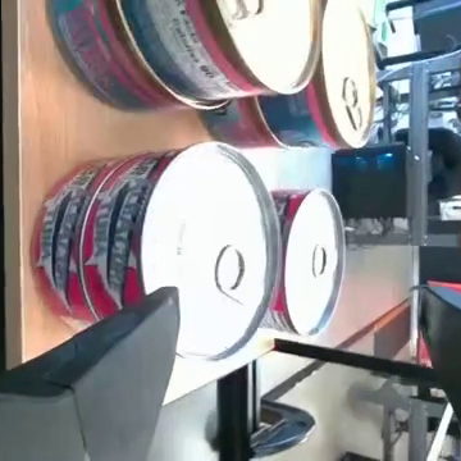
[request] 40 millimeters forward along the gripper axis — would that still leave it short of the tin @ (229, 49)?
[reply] yes
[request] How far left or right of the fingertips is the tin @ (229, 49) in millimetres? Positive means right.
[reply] -23
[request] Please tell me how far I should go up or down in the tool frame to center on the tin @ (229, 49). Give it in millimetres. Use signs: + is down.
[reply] -64
